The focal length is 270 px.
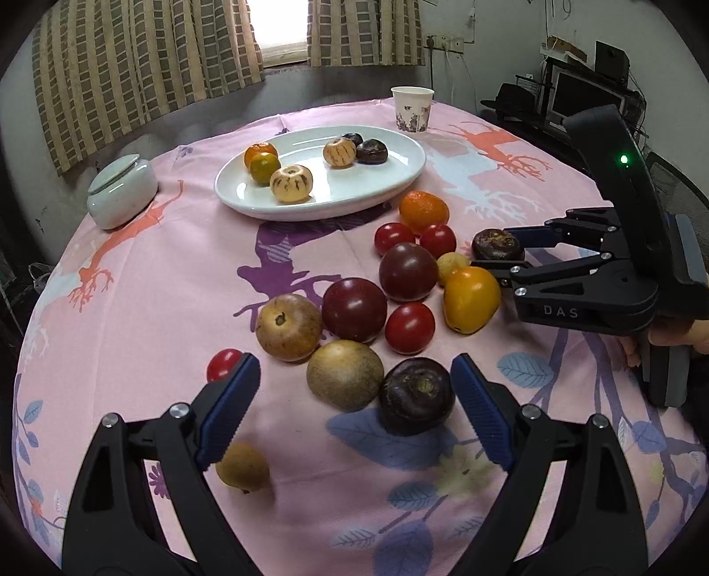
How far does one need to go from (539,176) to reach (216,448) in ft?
1.427

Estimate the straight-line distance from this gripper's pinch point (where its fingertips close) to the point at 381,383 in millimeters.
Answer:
24

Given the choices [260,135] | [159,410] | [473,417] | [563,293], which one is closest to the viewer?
[473,417]

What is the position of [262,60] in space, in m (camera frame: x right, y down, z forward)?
(-0.329, -0.798, 0.701)

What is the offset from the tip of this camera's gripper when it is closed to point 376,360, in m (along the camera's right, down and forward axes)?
(0.012, 0.007, 0.008)

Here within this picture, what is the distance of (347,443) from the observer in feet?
0.418

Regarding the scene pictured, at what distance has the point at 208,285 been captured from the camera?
20.8 cm

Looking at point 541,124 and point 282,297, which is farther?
point 541,124

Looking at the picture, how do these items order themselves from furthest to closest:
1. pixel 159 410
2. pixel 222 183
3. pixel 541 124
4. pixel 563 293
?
pixel 541 124 > pixel 222 183 > pixel 159 410 > pixel 563 293

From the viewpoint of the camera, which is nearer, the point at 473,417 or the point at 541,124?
the point at 473,417

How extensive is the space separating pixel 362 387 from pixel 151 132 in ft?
3.704

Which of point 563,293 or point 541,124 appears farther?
point 541,124

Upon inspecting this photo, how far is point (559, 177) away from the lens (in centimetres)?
29.8

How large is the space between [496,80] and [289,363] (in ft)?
5.276

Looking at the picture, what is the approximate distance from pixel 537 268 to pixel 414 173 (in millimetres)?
154

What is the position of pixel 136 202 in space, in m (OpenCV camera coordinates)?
(-0.333, -0.120, 0.305)

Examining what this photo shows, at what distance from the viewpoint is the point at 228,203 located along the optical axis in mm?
234

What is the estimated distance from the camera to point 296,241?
23.9cm

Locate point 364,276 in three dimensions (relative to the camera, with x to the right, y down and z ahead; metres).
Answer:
(0.008, -0.003, 0.205)

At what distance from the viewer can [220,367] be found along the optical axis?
135mm

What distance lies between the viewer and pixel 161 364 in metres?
0.158

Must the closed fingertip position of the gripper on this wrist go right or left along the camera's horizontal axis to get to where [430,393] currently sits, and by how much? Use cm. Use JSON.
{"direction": "right", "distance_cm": 3.9}

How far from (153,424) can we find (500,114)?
4.890ft

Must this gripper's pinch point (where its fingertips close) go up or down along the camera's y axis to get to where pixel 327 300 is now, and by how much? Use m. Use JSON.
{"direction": "up", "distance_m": 0.024}

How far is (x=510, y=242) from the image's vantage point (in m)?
0.186

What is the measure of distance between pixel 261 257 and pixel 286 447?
0.157 m

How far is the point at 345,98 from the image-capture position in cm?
92.2
